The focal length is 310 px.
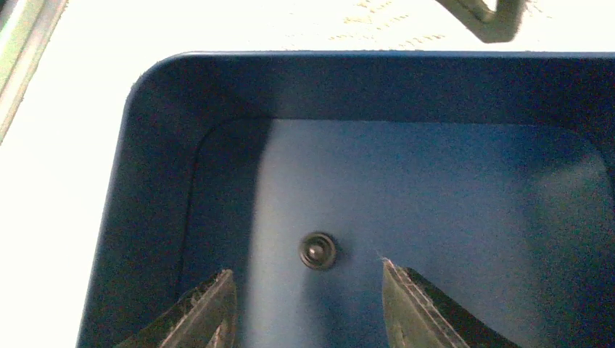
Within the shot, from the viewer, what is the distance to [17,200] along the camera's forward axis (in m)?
0.154

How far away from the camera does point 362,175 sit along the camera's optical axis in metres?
0.141

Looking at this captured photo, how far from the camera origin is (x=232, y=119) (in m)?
0.149

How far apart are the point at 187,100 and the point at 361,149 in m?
0.077

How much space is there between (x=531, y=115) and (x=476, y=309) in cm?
8.3

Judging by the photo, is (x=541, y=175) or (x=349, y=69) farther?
(x=541, y=175)

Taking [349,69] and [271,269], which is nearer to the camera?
[349,69]

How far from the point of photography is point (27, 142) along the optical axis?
16.1 cm

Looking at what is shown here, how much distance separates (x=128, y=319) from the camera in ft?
0.331

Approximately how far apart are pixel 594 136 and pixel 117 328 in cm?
19.6

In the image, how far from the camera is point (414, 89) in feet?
0.364

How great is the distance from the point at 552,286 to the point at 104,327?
0.532 feet

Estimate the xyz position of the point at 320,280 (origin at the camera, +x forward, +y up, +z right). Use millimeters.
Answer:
(132, -44, 5)

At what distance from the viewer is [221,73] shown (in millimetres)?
107

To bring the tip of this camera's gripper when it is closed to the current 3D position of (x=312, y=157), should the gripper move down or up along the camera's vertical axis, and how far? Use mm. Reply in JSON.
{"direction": "up", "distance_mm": 43}

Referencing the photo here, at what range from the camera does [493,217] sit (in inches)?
5.21

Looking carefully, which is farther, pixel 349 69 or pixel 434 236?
pixel 434 236

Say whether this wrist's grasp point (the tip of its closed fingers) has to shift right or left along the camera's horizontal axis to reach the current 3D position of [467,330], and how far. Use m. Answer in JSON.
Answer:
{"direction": "right", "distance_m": 0.028}

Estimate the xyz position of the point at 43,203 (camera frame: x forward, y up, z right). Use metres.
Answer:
(0.152, -0.013, -0.132)

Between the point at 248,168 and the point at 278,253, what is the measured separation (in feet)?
0.135

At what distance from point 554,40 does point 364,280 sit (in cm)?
14.8

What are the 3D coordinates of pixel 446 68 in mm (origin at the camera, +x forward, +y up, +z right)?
(95, 33, 42)

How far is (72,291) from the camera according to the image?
0.465 ft

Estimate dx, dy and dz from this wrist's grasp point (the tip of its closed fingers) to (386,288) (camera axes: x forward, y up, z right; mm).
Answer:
(-5, 1, 21)

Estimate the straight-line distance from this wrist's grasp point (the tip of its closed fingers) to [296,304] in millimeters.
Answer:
41
